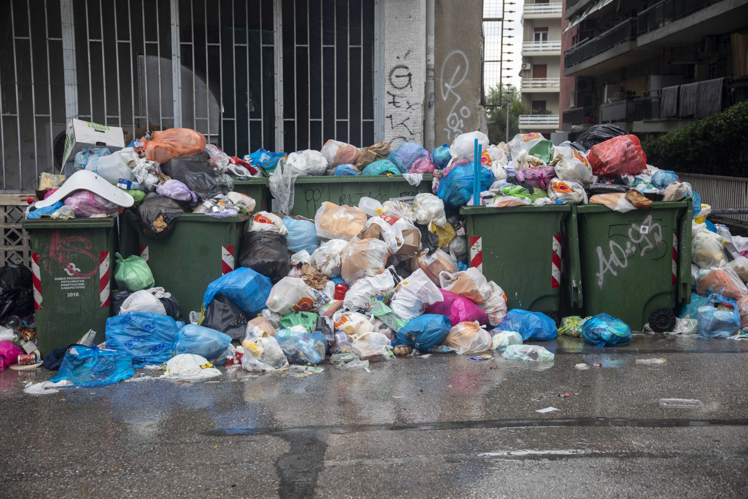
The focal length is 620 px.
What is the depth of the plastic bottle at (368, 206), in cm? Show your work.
Edges: (358, 206), (382, 206)
Actual size ~ 21.7 cm
Size in pixels = 382 - 358 = 24 px
Distance = focal length * actual size / size in pixels = 620 * 21.7 / 24 = 560.6 cm
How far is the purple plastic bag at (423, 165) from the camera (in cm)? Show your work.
Edges: (409, 168), (435, 168)
Actual size ~ 24.6 cm
Size in pixels = 435 - 409 = 26 px
Distance = focal length * actual size / size in pixels = 620 * 24.6 / 26 = 586.6 cm
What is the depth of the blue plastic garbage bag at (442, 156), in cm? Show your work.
Edges: (435, 148), (446, 166)
Actual size ~ 20.9 cm
Size in pixels = sqrt((446 - 435)**2 + (166 - 148)**2) = 21 px
Distance = focal length * actual size / size in pixels = 620 * 20.9 / 21 = 617.0 cm
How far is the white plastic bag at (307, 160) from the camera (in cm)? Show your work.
Edges: (286, 161), (327, 163)
Actual size ~ 38.4 cm
Size in pixels = sqrt((327 - 286)**2 + (163 - 161)**2) = 41 px
Distance = focal length * actual size / size in pixels = 620 * 38.4 / 41 = 580.7 cm
